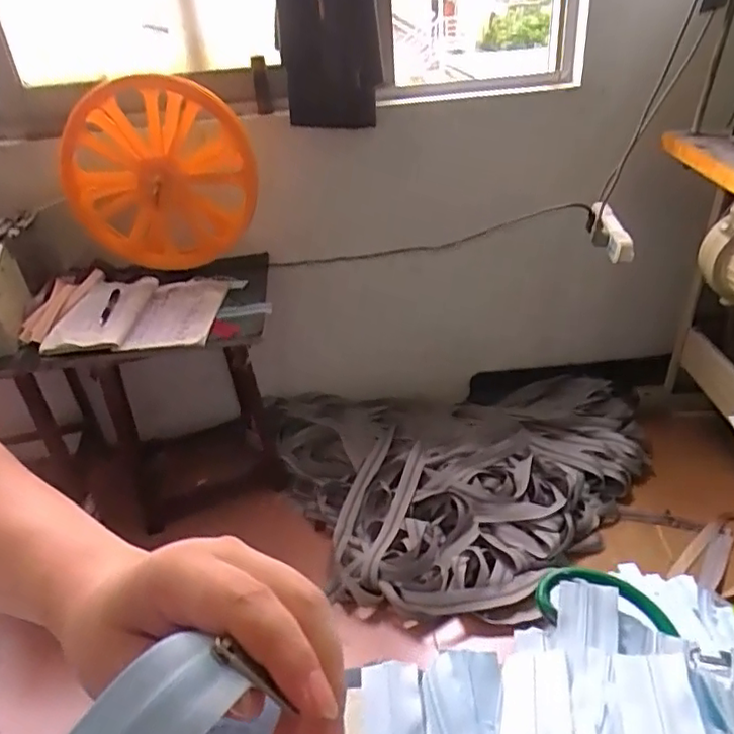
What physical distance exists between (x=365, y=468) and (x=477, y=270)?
54.0 cm

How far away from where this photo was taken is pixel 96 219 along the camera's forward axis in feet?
3.78

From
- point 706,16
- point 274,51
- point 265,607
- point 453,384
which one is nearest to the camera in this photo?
point 265,607

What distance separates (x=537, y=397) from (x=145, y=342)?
39.05 inches

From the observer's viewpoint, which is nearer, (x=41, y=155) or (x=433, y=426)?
(x=41, y=155)

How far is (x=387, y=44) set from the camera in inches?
42.94

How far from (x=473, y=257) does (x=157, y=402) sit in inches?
35.21

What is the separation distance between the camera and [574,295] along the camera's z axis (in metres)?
1.52

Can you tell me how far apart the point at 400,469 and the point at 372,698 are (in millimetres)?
1033

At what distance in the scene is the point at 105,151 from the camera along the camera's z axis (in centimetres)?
108.9

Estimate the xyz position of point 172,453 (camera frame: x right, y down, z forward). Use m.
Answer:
(-0.474, 0.211, 1.486)

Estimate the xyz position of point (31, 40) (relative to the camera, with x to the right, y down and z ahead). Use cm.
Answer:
(-66.7, -64.9, 121.4)

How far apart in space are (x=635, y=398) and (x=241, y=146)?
1.14 metres

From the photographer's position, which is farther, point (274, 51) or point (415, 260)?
point (415, 260)

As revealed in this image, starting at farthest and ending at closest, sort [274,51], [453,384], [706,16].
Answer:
[453,384]
[706,16]
[274,51]

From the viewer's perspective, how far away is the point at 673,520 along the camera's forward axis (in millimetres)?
1302

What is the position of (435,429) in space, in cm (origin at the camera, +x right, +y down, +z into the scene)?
(16.7, 15.2, 149.3)

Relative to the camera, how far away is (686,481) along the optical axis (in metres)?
1.37

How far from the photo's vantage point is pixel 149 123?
3.536ft

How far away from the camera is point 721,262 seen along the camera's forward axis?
1186 millimetres

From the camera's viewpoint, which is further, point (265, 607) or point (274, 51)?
point (274, 51)

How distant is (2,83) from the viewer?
1.17 m

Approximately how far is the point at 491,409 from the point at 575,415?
0.20m
